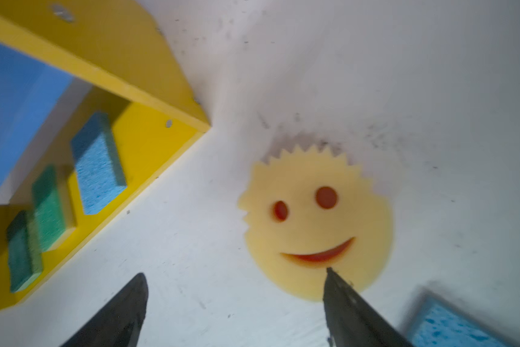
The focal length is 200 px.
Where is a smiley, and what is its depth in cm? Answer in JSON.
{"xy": [317, 225], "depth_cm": 14.2}
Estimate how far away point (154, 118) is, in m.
0.262
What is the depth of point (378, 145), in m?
0.161
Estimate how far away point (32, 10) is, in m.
0.106
